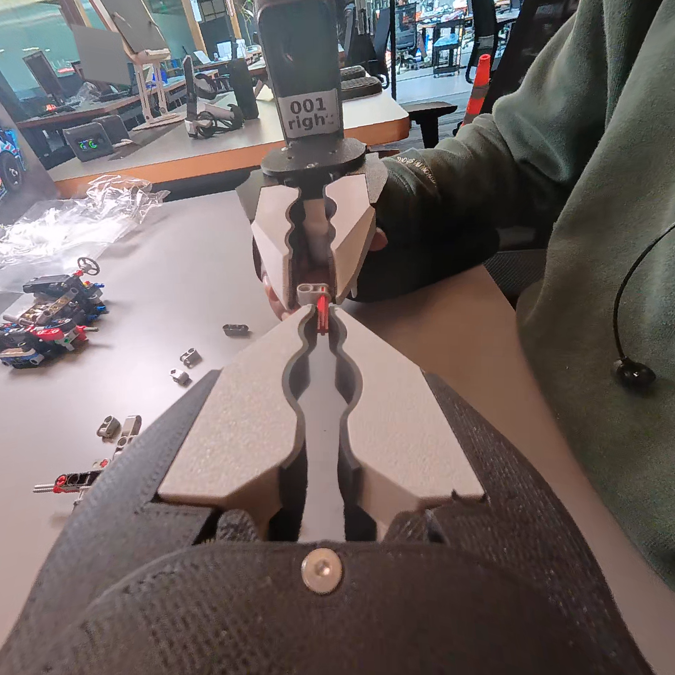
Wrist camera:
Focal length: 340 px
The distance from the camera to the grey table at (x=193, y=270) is 415 millimeters.
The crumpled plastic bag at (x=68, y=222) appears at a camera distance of 480 millimeters.
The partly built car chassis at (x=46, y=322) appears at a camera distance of 319 millimeters.
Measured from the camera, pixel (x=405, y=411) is 84 millimeters away.
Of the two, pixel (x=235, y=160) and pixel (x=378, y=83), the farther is pixel (x=378, y=83).
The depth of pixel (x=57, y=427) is 253 millimeters.
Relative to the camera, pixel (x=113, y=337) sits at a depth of 332 millimeters.
